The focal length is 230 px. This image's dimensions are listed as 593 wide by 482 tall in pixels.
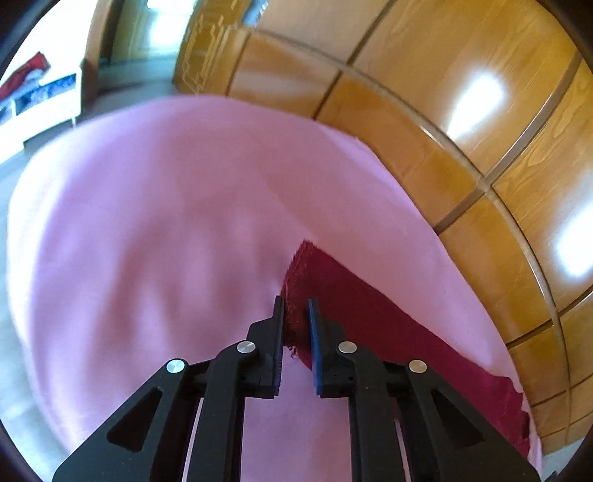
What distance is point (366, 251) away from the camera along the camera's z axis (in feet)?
0.805

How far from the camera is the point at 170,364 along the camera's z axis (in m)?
0.065

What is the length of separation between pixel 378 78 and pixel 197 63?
123.3cm

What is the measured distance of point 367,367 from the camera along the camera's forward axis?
6.8 cm

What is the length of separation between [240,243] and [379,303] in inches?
5.23

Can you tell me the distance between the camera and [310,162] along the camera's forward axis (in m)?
0.291

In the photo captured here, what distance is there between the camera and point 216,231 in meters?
0.165

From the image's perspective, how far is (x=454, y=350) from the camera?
0.210 metres

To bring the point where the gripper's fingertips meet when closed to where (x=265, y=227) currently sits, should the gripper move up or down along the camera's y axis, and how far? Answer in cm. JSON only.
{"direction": "up", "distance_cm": 5.2}

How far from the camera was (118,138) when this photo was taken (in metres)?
0.149

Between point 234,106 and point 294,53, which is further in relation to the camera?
point 294,53

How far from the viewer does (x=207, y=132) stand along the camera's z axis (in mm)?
213

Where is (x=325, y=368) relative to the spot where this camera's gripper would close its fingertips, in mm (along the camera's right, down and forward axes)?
(11, 8, -57)

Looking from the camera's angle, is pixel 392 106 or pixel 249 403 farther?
pixel 392 106

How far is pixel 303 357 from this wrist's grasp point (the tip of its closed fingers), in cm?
3.5

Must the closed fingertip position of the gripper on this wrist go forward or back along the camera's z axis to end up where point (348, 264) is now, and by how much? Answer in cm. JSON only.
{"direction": "forward", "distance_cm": 8.7}

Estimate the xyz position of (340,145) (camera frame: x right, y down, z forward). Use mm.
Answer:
(80, -186, 381)

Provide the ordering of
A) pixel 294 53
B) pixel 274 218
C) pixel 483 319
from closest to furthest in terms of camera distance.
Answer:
pixel 274 218 → pixel 483 319 → pixel 294 53

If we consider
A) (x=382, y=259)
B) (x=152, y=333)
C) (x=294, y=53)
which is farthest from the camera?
(x=294, y=53)

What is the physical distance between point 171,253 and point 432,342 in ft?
0.854

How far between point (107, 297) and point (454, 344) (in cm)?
36.5

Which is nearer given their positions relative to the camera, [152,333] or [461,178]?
[152,333]

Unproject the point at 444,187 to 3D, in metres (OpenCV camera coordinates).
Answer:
(0.290, -0.120, 0.370)

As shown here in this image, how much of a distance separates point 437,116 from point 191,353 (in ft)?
1.602

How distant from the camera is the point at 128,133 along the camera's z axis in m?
0.156

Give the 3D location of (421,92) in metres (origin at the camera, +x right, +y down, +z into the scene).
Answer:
(0.235, -0.293, 0.309)

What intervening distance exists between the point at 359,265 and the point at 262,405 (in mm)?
159
